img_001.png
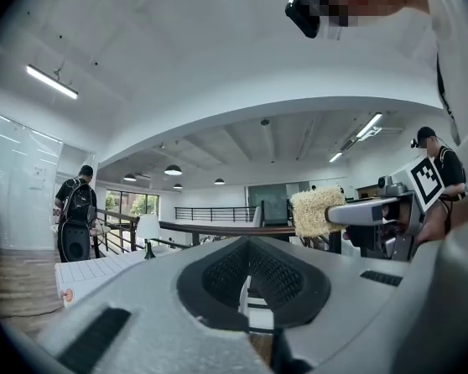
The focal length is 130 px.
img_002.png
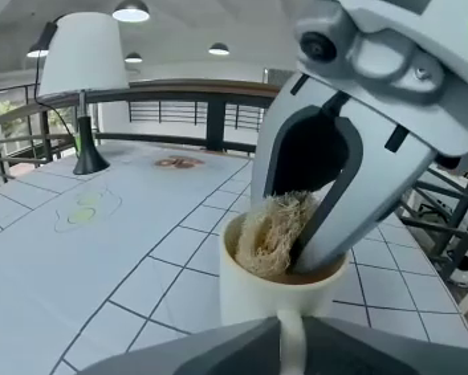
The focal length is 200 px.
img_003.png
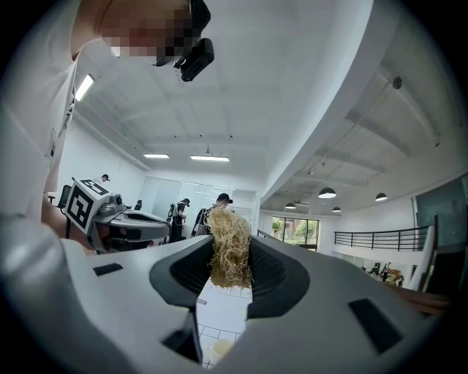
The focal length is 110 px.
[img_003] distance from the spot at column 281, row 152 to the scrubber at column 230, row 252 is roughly 2.35 meters
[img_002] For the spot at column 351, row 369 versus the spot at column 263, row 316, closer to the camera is the spot at column 351, row 369.
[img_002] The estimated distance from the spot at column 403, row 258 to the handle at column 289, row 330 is 0.26 meters.
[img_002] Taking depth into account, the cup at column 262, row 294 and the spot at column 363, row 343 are 0.06 meters apart.
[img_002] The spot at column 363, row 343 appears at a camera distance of 0.05 meters.
